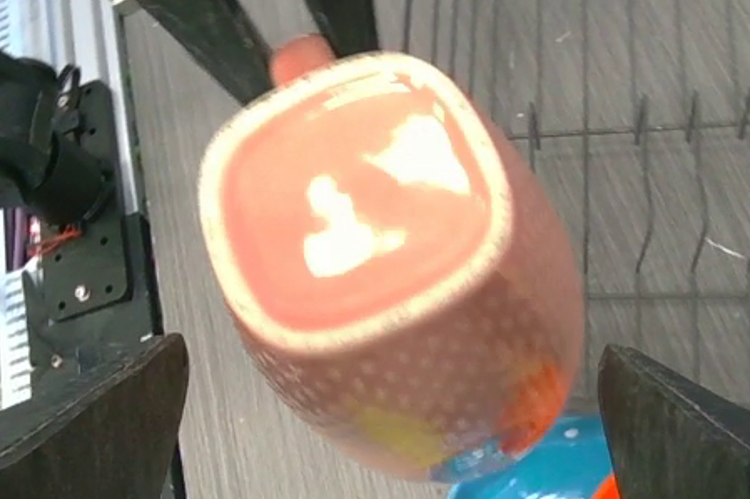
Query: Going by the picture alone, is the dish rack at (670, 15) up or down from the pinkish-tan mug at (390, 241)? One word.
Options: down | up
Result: up
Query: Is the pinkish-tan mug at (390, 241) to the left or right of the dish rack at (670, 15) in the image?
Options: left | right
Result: left
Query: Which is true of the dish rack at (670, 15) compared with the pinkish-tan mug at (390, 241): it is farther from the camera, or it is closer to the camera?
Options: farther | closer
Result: farther
